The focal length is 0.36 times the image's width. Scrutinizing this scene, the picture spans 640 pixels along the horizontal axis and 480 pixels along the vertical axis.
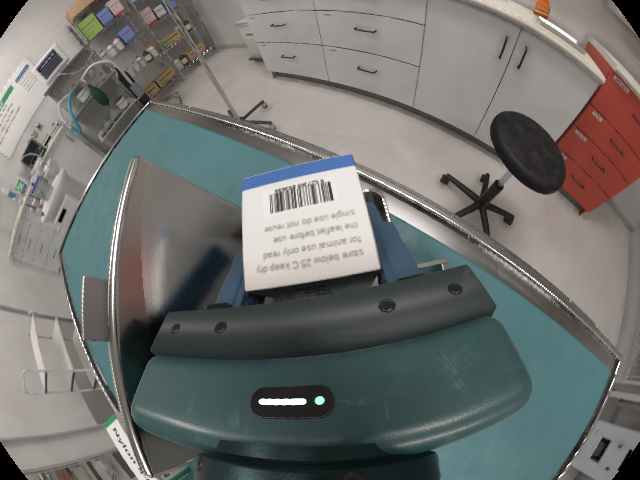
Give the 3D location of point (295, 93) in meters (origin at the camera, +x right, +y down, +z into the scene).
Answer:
(-0.181, -1.084, 1.440)

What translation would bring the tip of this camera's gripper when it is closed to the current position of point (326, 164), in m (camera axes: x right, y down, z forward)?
(0.006, -0.028, -0.045)

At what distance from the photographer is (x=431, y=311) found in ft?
0.172

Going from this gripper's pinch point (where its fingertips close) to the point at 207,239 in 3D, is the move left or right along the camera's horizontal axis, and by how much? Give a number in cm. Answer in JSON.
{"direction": "left", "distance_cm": 6.9}

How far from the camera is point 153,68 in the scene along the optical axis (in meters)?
1.744

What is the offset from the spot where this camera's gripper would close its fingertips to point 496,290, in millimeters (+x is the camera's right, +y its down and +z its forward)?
(180, 60, 25)

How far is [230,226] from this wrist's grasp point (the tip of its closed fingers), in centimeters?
6.2

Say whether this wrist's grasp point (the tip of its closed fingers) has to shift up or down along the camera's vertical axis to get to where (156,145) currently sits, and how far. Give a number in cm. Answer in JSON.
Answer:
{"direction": "up", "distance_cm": 17.4}

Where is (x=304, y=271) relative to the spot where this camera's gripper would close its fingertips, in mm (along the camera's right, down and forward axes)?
(-3, 22, -59)

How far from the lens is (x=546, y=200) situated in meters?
0.904

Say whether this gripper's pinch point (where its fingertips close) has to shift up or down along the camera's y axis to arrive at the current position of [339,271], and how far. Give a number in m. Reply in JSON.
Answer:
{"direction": "down", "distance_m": 0.022}

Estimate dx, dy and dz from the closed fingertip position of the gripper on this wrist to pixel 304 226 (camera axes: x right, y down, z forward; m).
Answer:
(-0.004, 0.004, -0.053)

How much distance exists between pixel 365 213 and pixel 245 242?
0.056m

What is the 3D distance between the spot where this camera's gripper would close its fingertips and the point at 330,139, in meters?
1.237

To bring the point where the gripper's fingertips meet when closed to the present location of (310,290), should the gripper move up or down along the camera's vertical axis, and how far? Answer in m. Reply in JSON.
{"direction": "down", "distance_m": 0.035}

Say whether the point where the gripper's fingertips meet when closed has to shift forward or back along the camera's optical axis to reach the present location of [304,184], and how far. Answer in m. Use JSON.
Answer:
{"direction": "back", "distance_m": 0.046}

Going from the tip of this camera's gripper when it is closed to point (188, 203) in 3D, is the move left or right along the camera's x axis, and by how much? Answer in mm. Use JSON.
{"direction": "left", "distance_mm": 79}

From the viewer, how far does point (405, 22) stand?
2.119ft

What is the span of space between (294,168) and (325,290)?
0.067 metres
